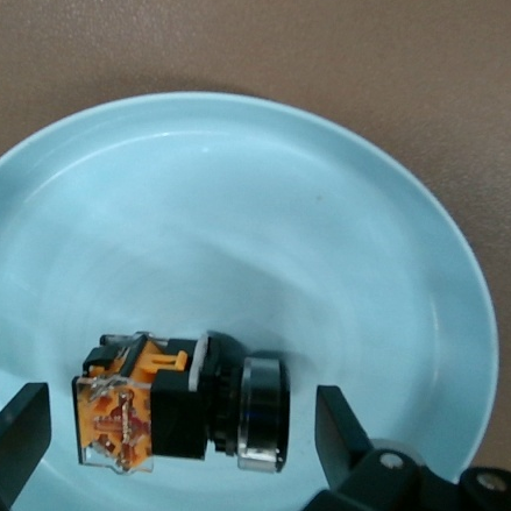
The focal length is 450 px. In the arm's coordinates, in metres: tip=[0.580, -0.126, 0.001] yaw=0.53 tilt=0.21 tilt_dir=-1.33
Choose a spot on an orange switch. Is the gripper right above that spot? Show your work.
Orange switch: at (178, 403)
Where the gripper would land: (182, 409)
Error right in the picture: about 0.002 m
Error up in the picture: about 0.022 m
Picture right, in the arm's axes = (cos(yaw), sin(yaw)) = (cos(0.53), sin(0.53)) = (0.863, 0.506)
Picture up, in the arm's axes = (-sin(yaw), cos(yaw)) = (-0.506, 0.863)
Move = error right * picture right + error up * picture up = 0.002 * (0.863, 0.506) + 0.022 * (-0.506, 0.863) = (-0.009, 0.020) m
Goal = tip + move = (0.580, -0.126) + (-0.009, 0.020) = (0.571, -0.106) m
Length of the move = sqrt((-0.009)^2 + 0.020^2) = 0.022 m
Lined up (within 0.02 m)? 0.022 >= 0.02, so no
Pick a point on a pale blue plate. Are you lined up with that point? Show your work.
Pale blue plate: at (184, 187)
Where the gripper would land: (182, 409)
Error right in the picture: about 0.004 m
Error up in the picture: about 0.081 m
Picture right, in the arm's axes = (cos(yaw), sin(yaw)) = (cos(0.53), sin(0.53)) = (0.863, 0.506)
Picture up, in the arm's axes = (-sin(yaw), cos(yaw)) = (-0.506, 0.863)
Move = error right * picture right + error up * picture up = 0.004 * (0.863, 0.506) + 0.081 * (-0.506, 0.863) = (-0.038, 0.072) m
Goal = tip + move = (0.580, -0.126) + (-0.038, 0.072) = (0.542, -0.054) m
Length of the move = sqrt((-0.038)^2 + 0.072^2) = 0.081 m
Lined up (within 0.02 m)? 0.081 >= 0.02, so no
